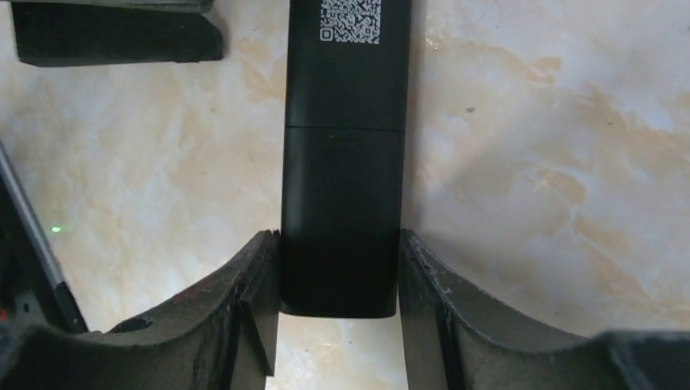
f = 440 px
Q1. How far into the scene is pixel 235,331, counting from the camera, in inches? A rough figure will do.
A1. 3 in

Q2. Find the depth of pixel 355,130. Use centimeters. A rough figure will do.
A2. 14 cm

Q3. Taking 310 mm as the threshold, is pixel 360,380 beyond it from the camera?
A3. no

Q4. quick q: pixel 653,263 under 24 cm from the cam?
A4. yes

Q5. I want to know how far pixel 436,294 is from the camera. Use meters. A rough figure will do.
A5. 0.09 m

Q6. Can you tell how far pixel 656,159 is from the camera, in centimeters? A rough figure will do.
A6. 11 cm

